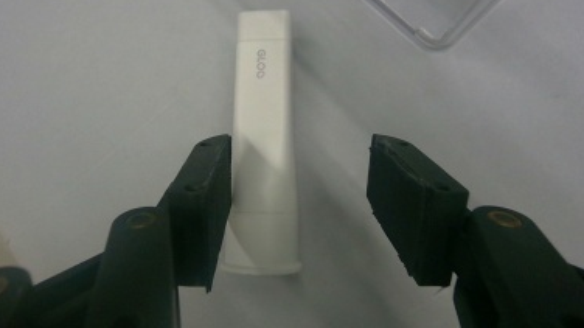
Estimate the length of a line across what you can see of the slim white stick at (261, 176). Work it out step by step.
Physical span ≈ 9.4 cm
Edge pixels: (261, 11), (261, 274)
Apparent span = 274 - 11 = 263 px
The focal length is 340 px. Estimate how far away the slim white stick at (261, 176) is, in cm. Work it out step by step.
Depth = focal length * physical span / apparent span = 340 * 9.4 / 263 = 12.2 cm
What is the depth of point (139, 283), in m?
0.050
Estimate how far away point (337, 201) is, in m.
0.128
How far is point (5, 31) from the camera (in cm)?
15.6
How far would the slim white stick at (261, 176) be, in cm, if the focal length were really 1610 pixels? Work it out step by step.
Depth = focal length * physical span / apparent span = 1610 * 9.4 / 263 = 57.5 cm
